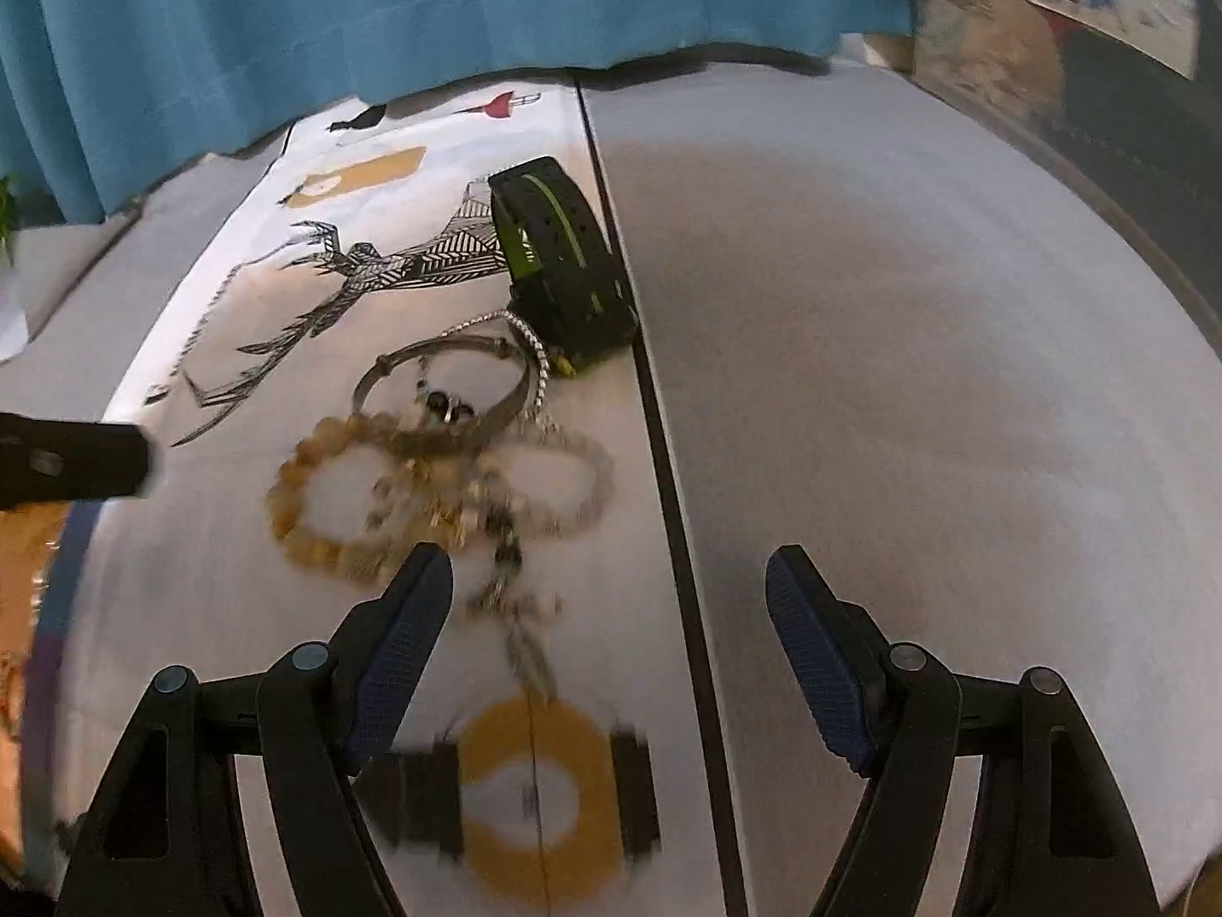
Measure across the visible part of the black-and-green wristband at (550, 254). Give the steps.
Real span ≈ 7.2 cm
Endpoints: (506, 169), (605, 358)
Span in the image = √((605 - 506)² + (358 - 169)²) = 213 px
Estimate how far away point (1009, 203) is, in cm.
24.2
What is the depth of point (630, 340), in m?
0.19
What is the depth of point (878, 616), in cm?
11.9
